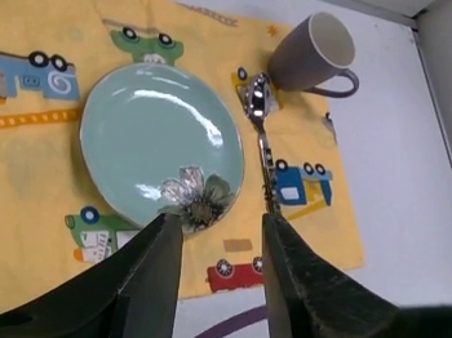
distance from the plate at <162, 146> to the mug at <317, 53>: 0.223 m
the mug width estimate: 0.107 m
